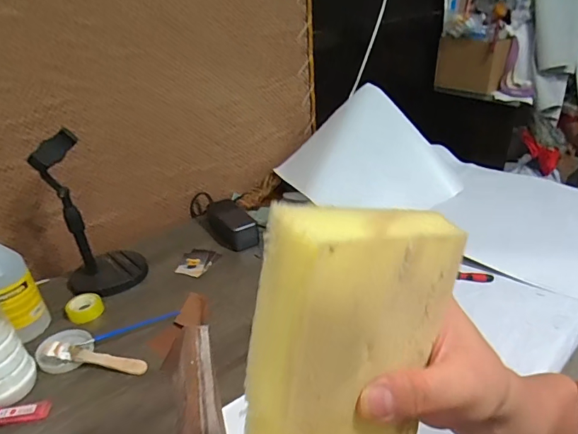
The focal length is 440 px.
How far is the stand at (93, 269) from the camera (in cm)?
69.5
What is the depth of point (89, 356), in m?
0.587
